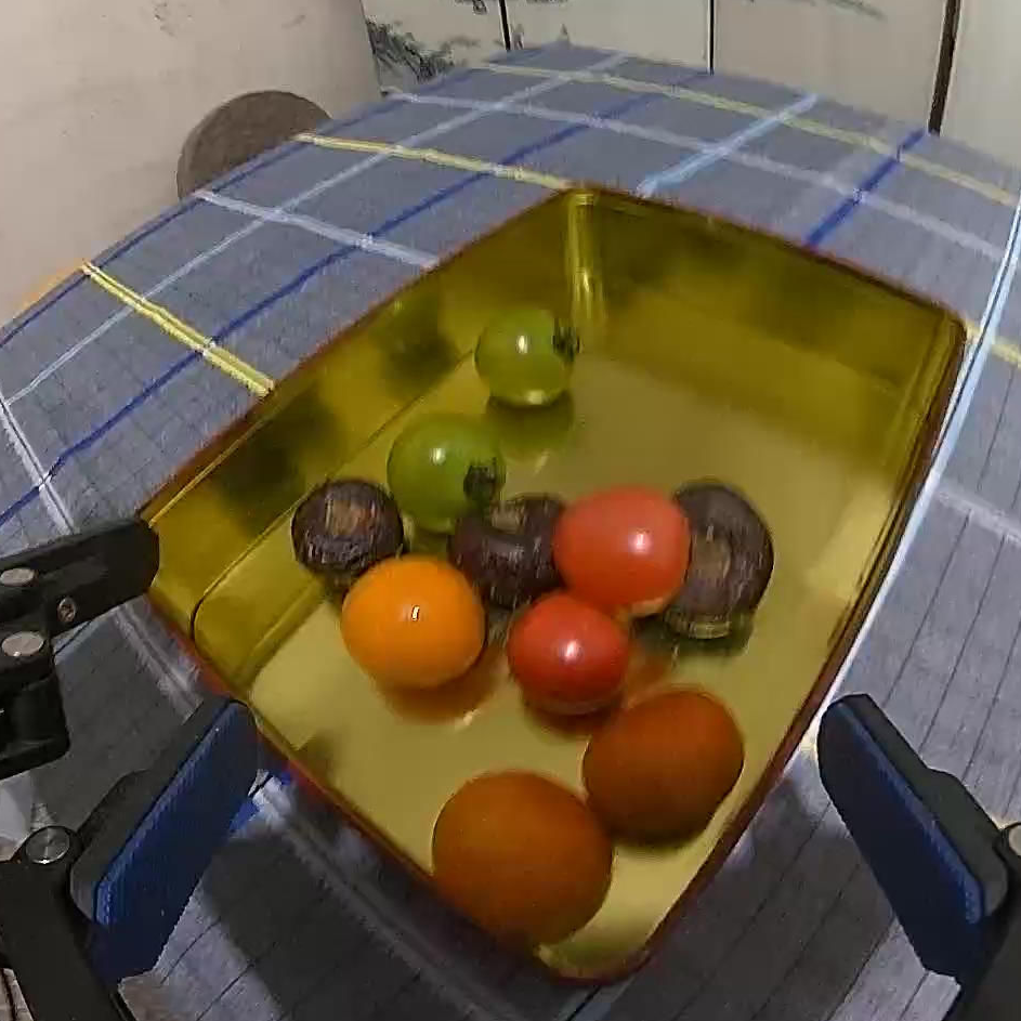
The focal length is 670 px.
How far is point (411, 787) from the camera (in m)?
0.17
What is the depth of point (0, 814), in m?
0.16
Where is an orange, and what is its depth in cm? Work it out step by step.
Position in the image: (411, 615)
Edge pixels: (341, 623), (484, 623)
Size in the image = 484 - 341 = 143 px
Physical size ~ 3.8 cm
Distance = focal length * physical size / size in the image = 670 * 3.8 / 143 = 17.8 cm
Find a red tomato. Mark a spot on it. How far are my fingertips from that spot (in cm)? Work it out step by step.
Where the fingertips would meet: pixel (541, 690), depth ~ 12.9 cm
Red tomato: pixel (623, 541), depth ~ 15.3 cm
Forward = object depth - fingertip depth = 15.3 - 12.9 = 2.4 cm
Right of the fingertips ~ 1.9 cm
Down from the fingertips ~ -2.9 cm
Straight-line distance = sqrt(forward**2 + right**2 + down**2) = sqrt(2.4**2 + 1.9**2 + (-2.9)**2) = 4.2 cm
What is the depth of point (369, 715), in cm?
18.0
